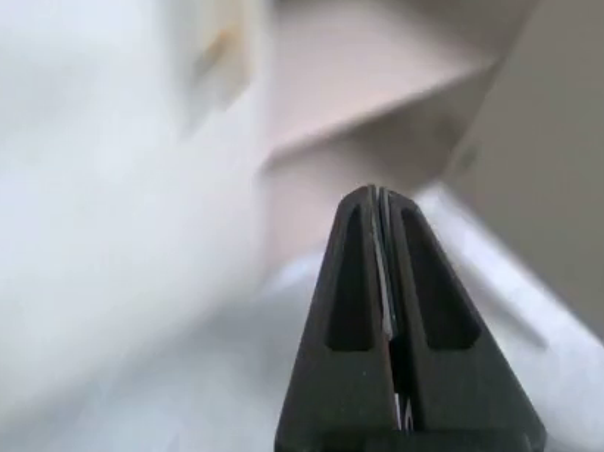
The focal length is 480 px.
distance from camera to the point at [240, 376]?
Roughly 30.0 in.

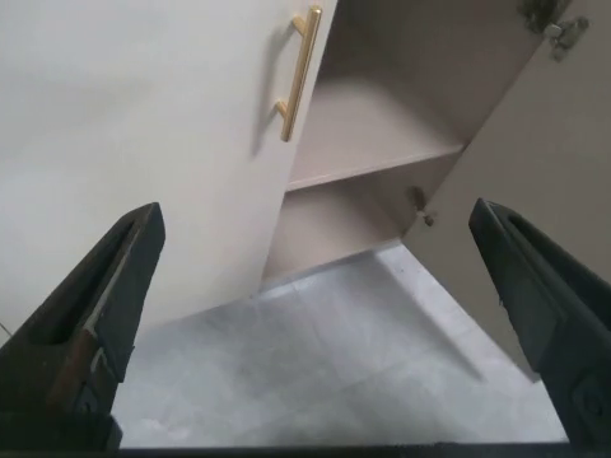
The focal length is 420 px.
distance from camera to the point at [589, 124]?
Roughly 23.5 in.

